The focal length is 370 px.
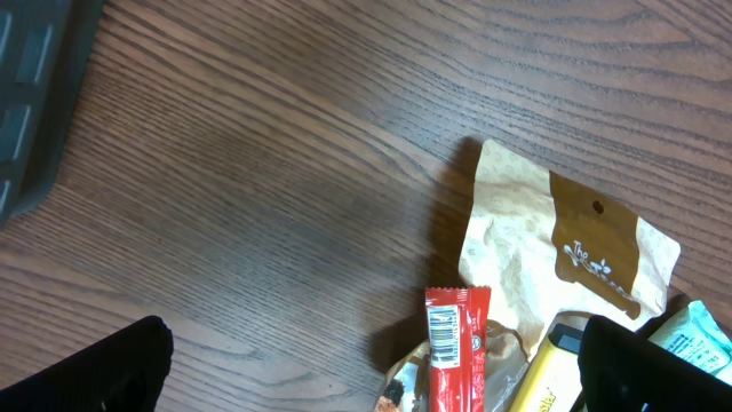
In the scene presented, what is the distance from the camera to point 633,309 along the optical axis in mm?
194

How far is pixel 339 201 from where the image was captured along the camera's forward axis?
22.0cm

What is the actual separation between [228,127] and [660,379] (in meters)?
0.208

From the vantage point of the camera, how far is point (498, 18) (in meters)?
0.201

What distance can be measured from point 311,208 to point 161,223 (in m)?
0.090

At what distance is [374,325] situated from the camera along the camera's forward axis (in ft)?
0.785

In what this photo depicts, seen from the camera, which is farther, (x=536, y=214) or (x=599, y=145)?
(x=599, y=145)

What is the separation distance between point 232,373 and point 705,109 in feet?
1.092

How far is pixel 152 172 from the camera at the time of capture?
0.213m

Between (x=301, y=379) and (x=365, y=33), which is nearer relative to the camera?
(x=365, y=33)

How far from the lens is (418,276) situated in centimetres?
23.2

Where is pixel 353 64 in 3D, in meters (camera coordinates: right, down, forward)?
(-0.007, -0.078, 0.203)

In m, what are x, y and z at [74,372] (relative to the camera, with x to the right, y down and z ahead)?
(-0.051, 0.029, 0.064)

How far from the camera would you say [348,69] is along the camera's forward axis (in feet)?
0.669

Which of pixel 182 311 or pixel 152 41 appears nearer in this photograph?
pixel 152 41

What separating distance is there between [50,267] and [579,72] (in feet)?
1.094

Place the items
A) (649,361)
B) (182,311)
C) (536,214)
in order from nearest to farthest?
1. (649,361)
2. (536,214)
3. (182,311)

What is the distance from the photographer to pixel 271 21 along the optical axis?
7.77 inches

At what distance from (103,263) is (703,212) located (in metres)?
0.372

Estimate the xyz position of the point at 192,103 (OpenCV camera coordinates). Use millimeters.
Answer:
(-97, -57, 205)

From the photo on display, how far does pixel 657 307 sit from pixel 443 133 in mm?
161

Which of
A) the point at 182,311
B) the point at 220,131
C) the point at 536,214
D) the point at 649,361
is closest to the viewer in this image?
the point at 649,361

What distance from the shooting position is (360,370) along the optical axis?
24.6cm
